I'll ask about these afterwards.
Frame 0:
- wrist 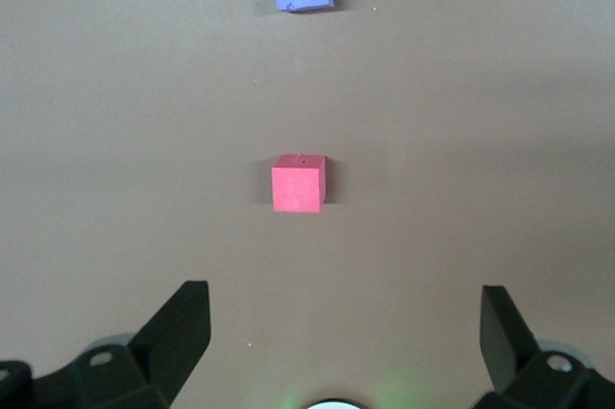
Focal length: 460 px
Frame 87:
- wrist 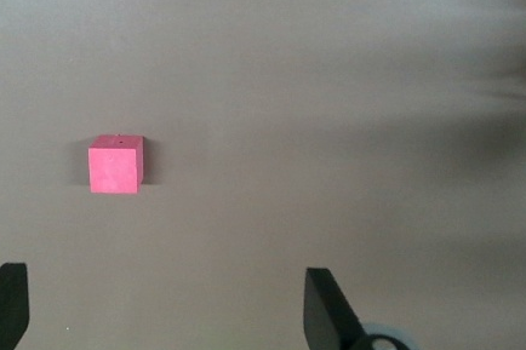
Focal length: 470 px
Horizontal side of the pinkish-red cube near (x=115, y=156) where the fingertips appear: right
